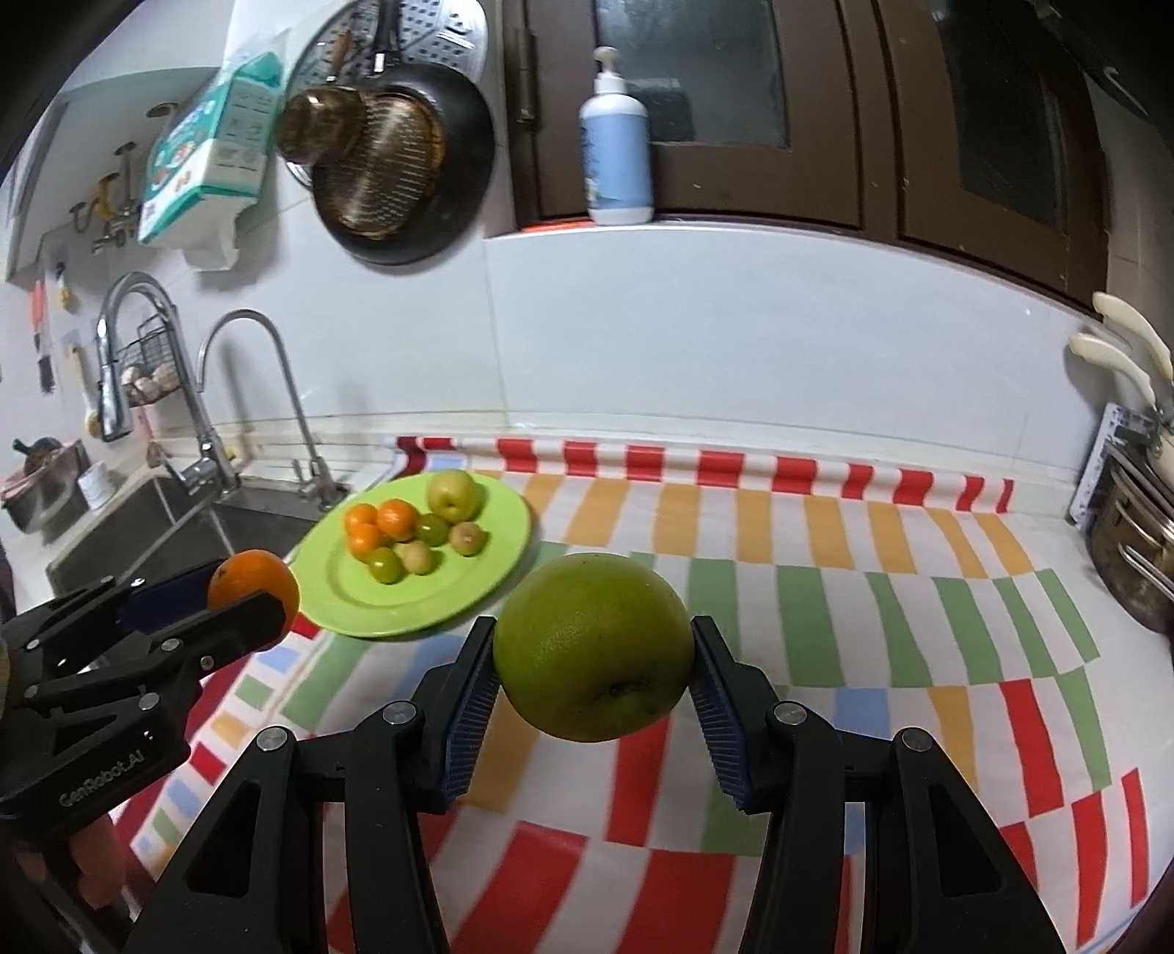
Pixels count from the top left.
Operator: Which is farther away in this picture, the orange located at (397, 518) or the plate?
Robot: the orange
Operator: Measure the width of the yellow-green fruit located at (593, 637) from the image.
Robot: 0.046 metres
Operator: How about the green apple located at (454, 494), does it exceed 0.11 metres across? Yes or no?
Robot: no
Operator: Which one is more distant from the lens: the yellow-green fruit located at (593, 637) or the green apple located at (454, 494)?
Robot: the green apple
